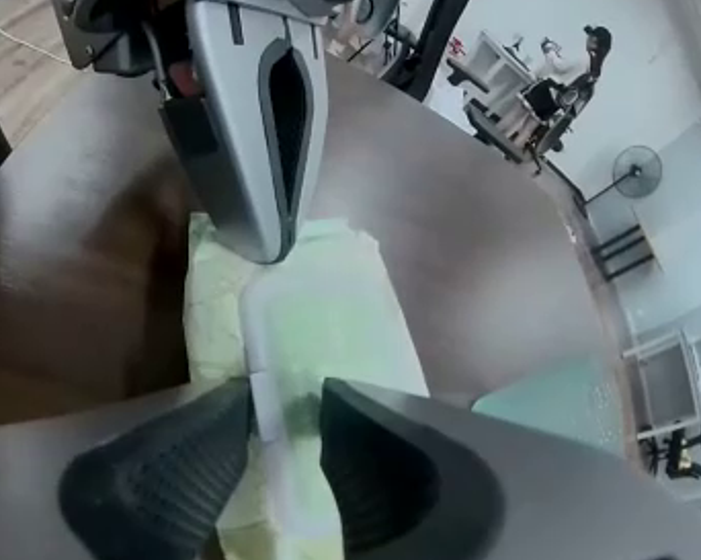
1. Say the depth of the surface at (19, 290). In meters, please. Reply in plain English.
In this image, the depth of the surface at (19, 290) is roughly 0.101 m.
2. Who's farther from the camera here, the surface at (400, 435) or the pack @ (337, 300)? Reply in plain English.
Between the surface at (400, 435) and the pack @ (337, 300), the object deeper in the scene is the pack @ (337, 300).
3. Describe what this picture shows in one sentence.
Dark gripper fingers reach toward a pale green and white pack on a table, with another grey robotic gripper touching it from the far side and a room with a fan in the background.
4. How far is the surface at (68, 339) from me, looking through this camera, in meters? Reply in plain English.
The surface at (68, 339) has a depth from the camera of 0.112 m.
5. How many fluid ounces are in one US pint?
16 fluid ounces
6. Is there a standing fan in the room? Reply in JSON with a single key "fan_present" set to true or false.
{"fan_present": true}
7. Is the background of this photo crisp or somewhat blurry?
Somewhat blurry
